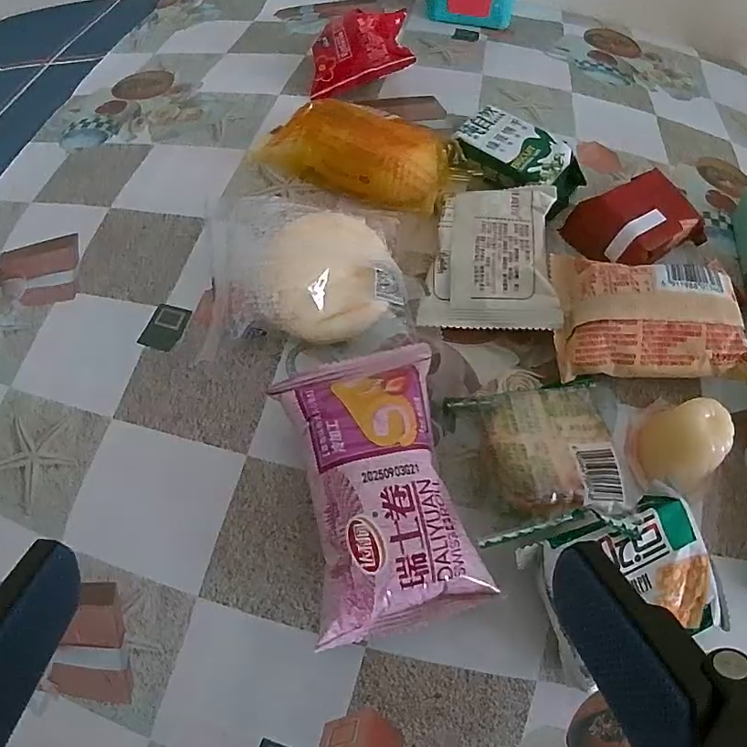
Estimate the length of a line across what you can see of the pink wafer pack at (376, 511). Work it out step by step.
Actual size ≈ 9.8 cm
Edges: (333, 363), (409, 624)
Size in pixels = √((409 - 333)² + (624 - 363)²) = 272 px
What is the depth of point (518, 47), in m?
0.362
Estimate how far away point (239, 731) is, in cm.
17.5
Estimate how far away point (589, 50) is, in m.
0.361
